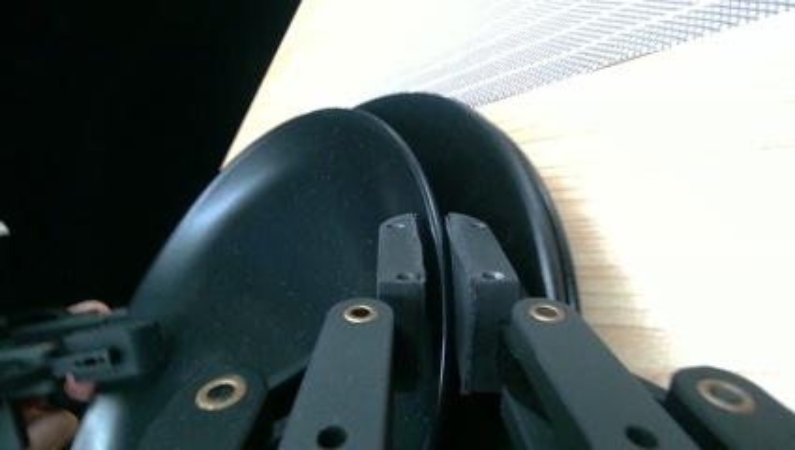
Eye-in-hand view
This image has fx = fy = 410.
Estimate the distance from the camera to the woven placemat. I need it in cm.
18.3
